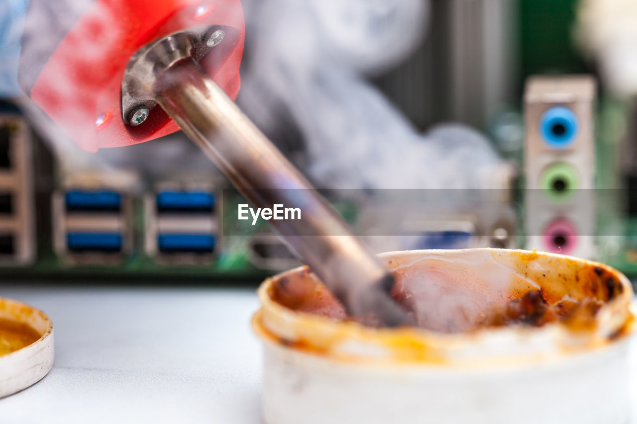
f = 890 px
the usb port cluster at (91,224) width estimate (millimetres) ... 15
